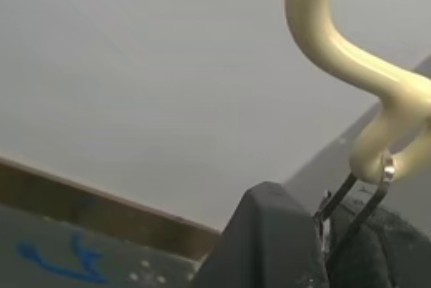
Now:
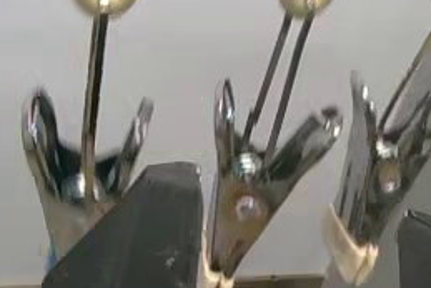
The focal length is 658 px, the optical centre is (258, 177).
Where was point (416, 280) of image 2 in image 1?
on the gripper
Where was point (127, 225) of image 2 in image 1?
on the gripper
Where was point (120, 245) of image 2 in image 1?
on the gripper
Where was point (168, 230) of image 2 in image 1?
on the gripper
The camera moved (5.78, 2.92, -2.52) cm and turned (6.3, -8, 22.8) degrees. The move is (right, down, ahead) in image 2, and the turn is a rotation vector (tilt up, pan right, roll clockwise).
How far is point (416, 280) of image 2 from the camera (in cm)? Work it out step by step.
Match in image 1: it moves with the camera, so can't triangulate
Depth by eye ≈ 9.7 cm
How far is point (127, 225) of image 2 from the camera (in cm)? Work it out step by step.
Match in image 1: it moves with the camera, so can't triangulate
Depth by eye ≈ 7.9 cm
